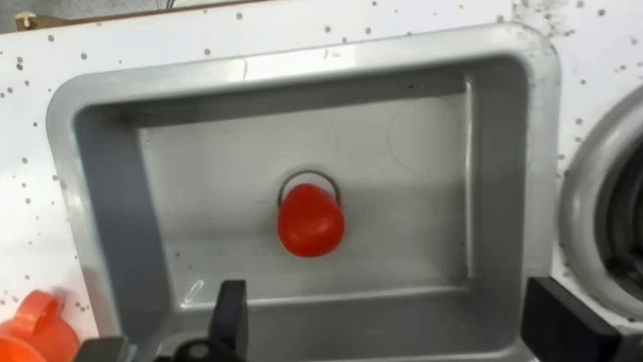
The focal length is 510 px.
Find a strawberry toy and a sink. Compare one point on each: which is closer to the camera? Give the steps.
Strawberry toy: pixel (311, 222), depth ~ 30.2 cm
Sink: pixel (406, 240), depth ~ 34.4 cm
Depths: 30.2 < 34.4
Closer: strawberry toy
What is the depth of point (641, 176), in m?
0.241
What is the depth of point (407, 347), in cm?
30.4
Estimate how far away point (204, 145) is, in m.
0.333
